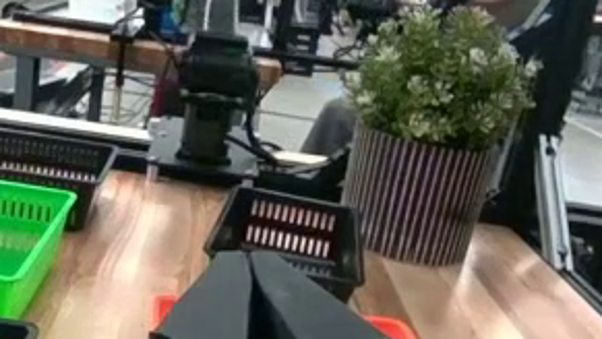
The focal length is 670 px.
Distance from the point at <29, 164> to the point at <257, 166>?
(A) 10.1 in
(B) 6.7 in
A
Tell me the distance between the point at <241, 108> and the point at <553, 100>.
(A) 7.6 in
(B) 24.1 in
(C) 13.6 in
C
When you look at this picture and think about how far things are from the camera, which would you say is nearer, the point at <505, 120> or the point at <241, 108>?
(A) the point at <505, 120>
(B) the point at <241, 108>
A
Is the point at <288, 27> nearer to the point the photo was taken from than the point at <553, 100>?
(A) Yes
(B) No
B
Find the depth of the point at <452, 286>.
(A) 11.5 in
(B) 24.7 in
B
how far is the point at <452, 286> from the point at <288, 27> in real life
(A) 41.3 in
(B) 20.9 in
A
